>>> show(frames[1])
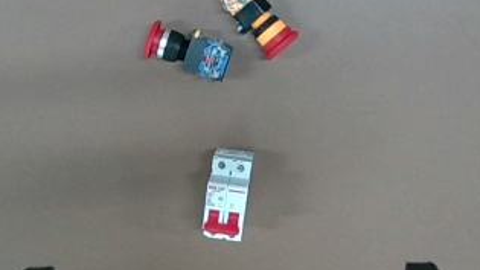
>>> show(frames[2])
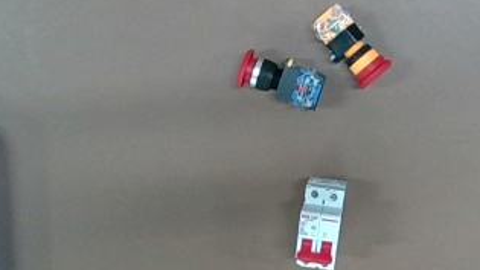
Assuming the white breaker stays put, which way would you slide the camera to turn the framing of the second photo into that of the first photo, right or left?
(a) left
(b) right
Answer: b
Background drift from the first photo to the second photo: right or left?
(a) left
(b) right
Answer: b
